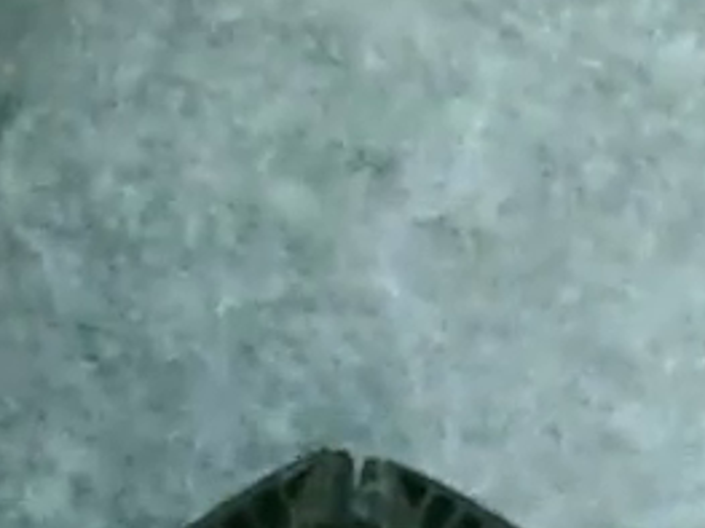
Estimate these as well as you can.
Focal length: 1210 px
Input: Along the viewing direction, how far away is the spot at x=647, y=6 in centimeters? Tell me briefly.
Output: Approximately 15.9 centimetres.
Input: Need depth of the spot at x=491, y=314 from the camera. Report lengths in centimeters. Tell me briefly.
Output: Roughly 14.8 centimetres from the viewpoint.
Input: How distant is the spot at x=365, y=146 from the spot at x=491, y=314 in centimeters? Tell me briefly.
Output: About 2.6 centimetres, straight-line.
Input: Depth to the spot at x=100, y=285, please. Report lengths in centimeters. Answer in a sentence.
Output: The camera is 14.5 centimetres from the spot at x=100, y=285.
Input: What's the range from the camera to the spot at x=365, y=146 in centimeters? Tell me briefly.
Output: Somewhere near 15.1 centimetres.
Input: depth from camera for the spot at x=550, y=175
Report lengths in centimeters. Answer in a sentence.
Output: The camera is 15.3 centimetres from the spot at x=550, y=175.
Input: How much distance separates the camera from the spot at x=170, y=333 in centimeters? Tell me briefly.
Output: Approximately 14.4 centimetres.
Input: Need depth of the spot at x=526, y=89 from the camera. Report lengths in centimeters. Tell me briefly.
Output: Estimated at 15.5 centimetres.
